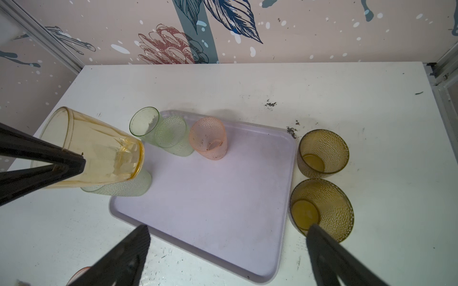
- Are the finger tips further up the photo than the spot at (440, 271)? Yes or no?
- yes
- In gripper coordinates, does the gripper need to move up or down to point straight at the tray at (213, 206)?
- down
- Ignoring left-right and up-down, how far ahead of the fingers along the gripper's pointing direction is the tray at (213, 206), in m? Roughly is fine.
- 0.18 m
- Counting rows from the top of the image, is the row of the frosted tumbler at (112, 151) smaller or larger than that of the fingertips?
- smaller
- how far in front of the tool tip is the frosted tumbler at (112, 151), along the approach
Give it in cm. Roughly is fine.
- 11 cm
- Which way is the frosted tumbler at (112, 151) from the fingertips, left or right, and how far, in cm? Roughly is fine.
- left by 14 cm
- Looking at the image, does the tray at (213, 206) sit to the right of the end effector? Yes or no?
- no
